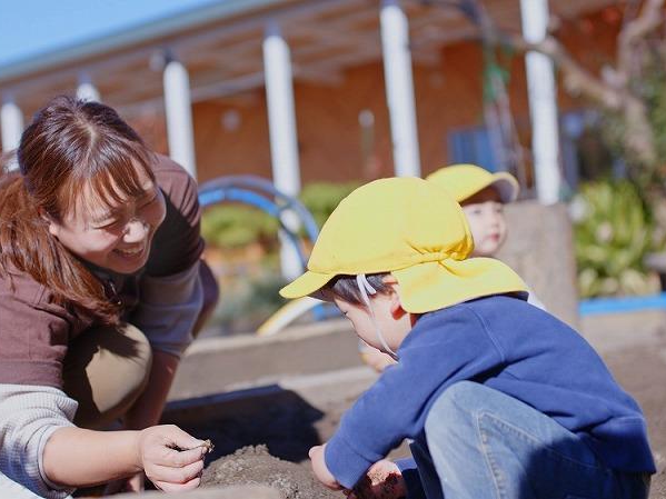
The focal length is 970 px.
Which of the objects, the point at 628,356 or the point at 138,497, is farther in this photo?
the point at 628,356

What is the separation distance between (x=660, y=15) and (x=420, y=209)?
30.4ft

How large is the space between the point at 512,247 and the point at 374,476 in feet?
8.30

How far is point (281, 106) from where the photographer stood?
11.3m

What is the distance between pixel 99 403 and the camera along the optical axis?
2480 millimetres

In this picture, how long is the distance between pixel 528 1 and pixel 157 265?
7937 millimetres

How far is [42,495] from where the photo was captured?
6.77 ft

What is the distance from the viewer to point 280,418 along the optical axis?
3572 millimetres

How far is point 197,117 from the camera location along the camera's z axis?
659 inches

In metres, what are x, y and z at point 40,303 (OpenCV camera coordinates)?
(-0.64, 0.12, 2.09)

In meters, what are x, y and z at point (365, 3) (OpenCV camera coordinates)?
(0.37, -2.85, 11.24)

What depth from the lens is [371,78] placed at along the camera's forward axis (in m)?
14.8

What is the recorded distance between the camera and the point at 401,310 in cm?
181

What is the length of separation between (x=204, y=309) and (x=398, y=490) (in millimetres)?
1341

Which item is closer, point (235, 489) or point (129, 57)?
point (235, 489)

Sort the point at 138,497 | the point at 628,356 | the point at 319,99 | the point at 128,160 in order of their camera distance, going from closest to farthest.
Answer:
the point at 138,497 < the point at 128,160 < the point at 628,356 < the point at 319,99

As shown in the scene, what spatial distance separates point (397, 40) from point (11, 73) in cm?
648

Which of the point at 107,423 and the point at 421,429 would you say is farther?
the point at 107,423

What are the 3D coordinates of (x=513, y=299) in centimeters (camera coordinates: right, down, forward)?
(33, 9, 178)

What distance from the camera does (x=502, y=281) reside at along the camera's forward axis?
1.76 m

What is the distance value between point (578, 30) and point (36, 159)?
1108 cm

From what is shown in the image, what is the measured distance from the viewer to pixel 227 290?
11180mm

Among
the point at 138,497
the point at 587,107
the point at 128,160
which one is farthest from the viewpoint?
the point at 587,107
